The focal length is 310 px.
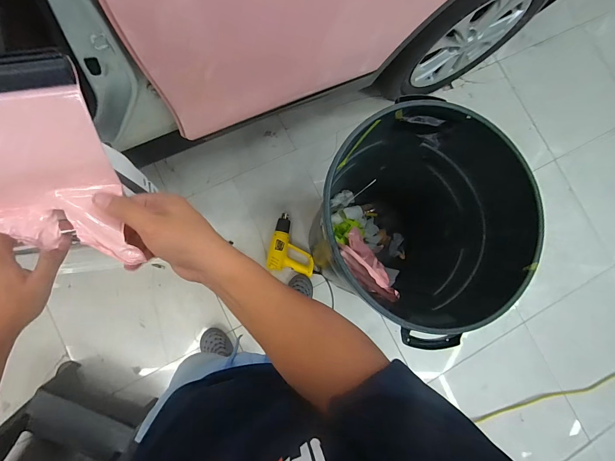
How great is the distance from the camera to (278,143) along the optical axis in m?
1.394

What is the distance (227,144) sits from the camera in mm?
1361

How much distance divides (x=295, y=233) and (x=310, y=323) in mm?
1050

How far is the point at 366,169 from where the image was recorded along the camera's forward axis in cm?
120.4

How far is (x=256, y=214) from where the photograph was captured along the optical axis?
1.374 meters

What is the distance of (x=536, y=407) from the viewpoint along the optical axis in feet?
3.997

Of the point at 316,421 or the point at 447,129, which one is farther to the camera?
the point at 447,129

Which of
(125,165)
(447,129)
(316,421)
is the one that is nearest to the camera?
(316,421)

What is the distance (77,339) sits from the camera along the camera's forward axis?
121.3 cm

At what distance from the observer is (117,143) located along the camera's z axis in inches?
35.28

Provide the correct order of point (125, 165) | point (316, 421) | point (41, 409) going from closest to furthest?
point (316, 421), point (125, 165), point (41, 409)

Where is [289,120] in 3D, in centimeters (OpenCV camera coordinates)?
(-8.2, -49.5, 139.6)

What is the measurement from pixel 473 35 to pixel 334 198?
82.1cm

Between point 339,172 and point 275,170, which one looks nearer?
point 339,172

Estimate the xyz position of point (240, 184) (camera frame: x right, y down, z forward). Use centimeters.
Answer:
(-29.3, -20.3, 136.5)

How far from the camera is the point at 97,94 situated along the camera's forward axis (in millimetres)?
796

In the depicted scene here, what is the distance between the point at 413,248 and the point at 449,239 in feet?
0.797

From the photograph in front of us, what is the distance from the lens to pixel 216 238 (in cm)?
30.8

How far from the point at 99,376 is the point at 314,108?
140.6 centimetres

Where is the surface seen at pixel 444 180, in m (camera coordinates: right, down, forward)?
(0.453, -0.166, 1.022)

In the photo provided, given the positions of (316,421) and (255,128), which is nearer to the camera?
(316,421)

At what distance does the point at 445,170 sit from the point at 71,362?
154.3 centimetres

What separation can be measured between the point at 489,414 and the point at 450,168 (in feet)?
3.770
